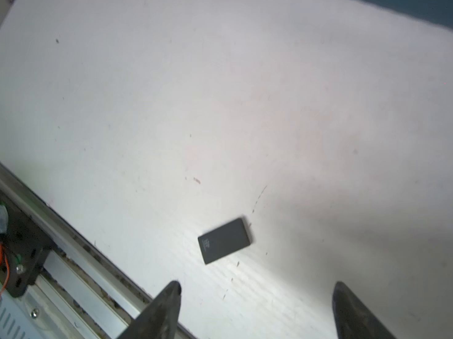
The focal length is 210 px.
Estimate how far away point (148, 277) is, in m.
0.212
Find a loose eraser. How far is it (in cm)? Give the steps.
Location: (225, 240)
Opposite edges: (201, 250), (246, 230)
Apparent size = sqrt((246 - 201)**2 + (250 - 230)**2) = 49 px
Actual size ~ 4.6 cm
Depth = focal length * actual size / apparent size = 210 * 4.6 / 49 = 19.7 cm
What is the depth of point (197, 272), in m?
0.199
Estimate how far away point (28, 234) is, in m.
0.249
